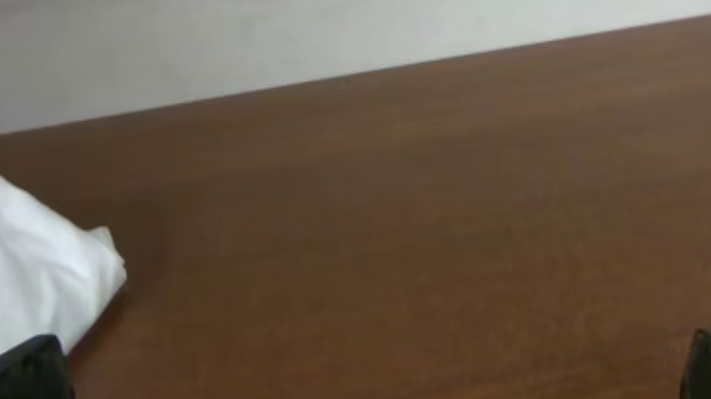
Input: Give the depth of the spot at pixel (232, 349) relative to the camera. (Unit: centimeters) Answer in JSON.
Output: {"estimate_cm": 34.5}
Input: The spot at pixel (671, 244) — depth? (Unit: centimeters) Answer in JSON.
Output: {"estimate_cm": 35.3}
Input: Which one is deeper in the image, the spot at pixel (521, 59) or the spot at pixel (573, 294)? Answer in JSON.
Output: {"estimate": "spot at pixel (521, 59)"}
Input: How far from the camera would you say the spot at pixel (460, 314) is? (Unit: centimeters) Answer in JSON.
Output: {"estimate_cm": 33.7}
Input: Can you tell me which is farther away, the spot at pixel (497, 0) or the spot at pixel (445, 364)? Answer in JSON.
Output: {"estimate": "spot at pixel (497, 0)"}
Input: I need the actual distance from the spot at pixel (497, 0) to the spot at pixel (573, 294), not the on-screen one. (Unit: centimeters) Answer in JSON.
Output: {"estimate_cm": 34.7}
